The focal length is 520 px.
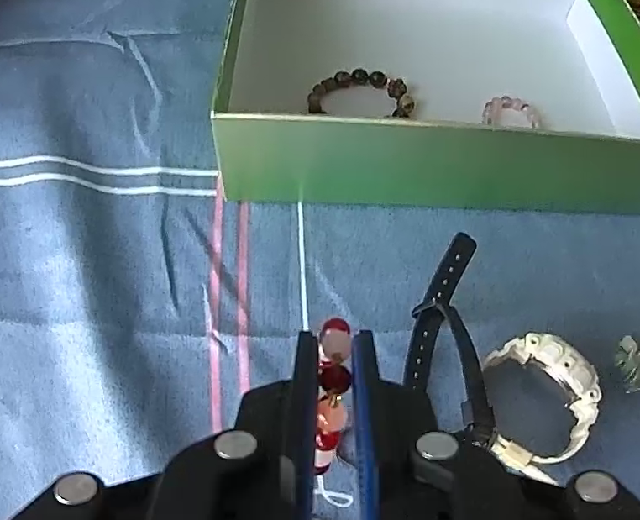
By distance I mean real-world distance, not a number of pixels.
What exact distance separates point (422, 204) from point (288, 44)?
0.153 m

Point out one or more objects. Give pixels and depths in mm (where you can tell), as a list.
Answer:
- pale pink bead bracelet [511,111]
- dark bead bracelet [360,92]
- cream watch [541,395]: 246 mm
- blue striped cloth [37,286]: 255 mm
- black watch [440,319]: 251 mm
- green box [457,168]: 255 mm

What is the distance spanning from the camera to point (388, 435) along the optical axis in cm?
8.5

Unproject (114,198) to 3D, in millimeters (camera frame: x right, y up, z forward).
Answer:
(-120, 34, 283)

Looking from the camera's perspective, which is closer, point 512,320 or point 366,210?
point 512,320

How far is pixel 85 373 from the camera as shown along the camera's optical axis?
23.6cm

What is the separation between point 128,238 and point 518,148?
21.2cm

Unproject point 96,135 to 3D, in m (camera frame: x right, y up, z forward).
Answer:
(-0.144, 0.077, 0.302)

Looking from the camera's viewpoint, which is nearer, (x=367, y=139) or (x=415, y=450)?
(x=415, y=450)

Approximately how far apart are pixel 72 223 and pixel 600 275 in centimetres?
31.1

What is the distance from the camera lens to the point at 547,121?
32.8cm

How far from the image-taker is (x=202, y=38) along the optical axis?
34.6 centimetres

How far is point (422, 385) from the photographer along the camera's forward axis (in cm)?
24.2

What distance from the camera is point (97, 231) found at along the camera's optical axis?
271 mm

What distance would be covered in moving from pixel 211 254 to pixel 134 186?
0.217 ft

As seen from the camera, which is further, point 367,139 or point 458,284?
point 458,284

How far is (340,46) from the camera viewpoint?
344 mm

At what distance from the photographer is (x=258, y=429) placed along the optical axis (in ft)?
0.285
